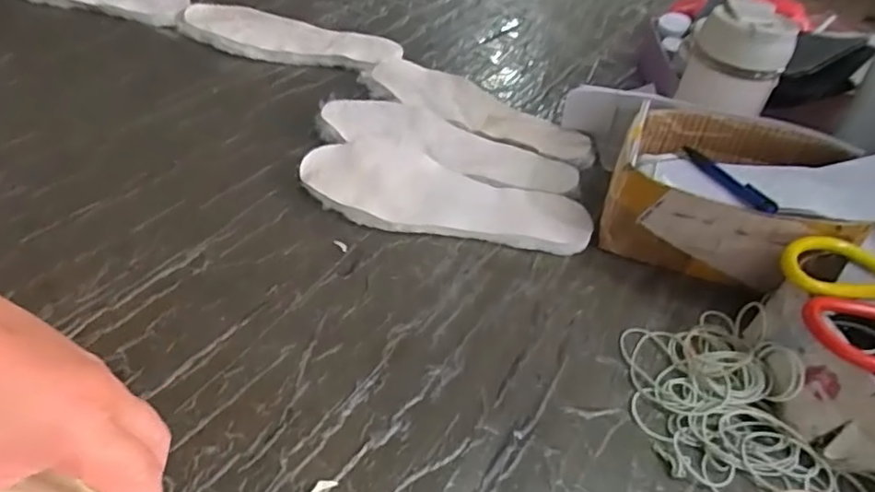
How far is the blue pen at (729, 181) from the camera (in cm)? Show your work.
Opposite edges: (682, 147), (775, 213)
Real size parallel to the image plane ≈ 9.5 cm
Size in pixels = √((775 − 682)² + (213 − 147)²) = 114 px
Focal length ≈ 610 px
Distance from the camera = focal length × real size ÷ size in pixels = 610 × 9.5 ÷ 114 = 50.8 cm
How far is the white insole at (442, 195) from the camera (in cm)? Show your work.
Opposite edges: (299, 165), (592, 234)
Real size parallel to the image plane ≈ 27.3 cm
Size in pixels = √((592 − 299)² + (234 − 165)²) = 301 px
Distance from the camera = focal length × real size ÷ size in pixels = 610 × 27.3 ÷ 301 = 55.3 cm
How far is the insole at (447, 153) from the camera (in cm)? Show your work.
Opposite edges: (320, 110), (578, 177)
Real size parallel to the image plane ≈ 26.6 cm
Size in pixels = √((578 − 320)² + (177 − 110)²) = 267 px
Distance from the camera = focal length × real size ÷ size in pixels = 610 × 26.6 ÷ 267 = 60.8 cm
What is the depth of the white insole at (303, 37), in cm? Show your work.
Opposite edges: (185, 8), (401, 57)
Real size parallel to the image plane ≈ 27.0 cm
Size in pixels = √((401 − 185)² + (57 − 8)²) = 221 px
Distance from the camera = focal length × real size ÷ size in pixels = 610 × 27.0 ÷ 221 = 74.5 cm
